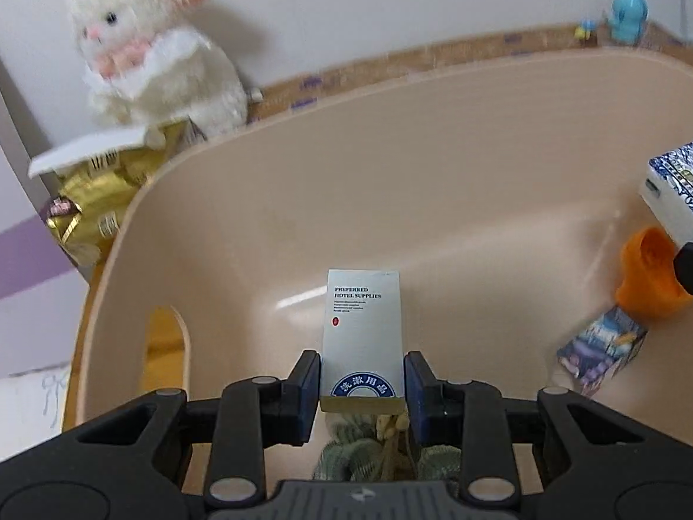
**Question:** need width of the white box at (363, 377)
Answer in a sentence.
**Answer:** From the image, the width of the white box at (363, 377) is estimated at 28 millimetres.

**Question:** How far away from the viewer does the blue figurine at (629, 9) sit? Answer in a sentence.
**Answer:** The estimated depth of the blue figurine at (629, 9) from the camera is 403 millimetres.

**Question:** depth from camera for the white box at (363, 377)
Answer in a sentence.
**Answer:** The photo places the white box at (363, 377) at a depth of 145 millimetres.

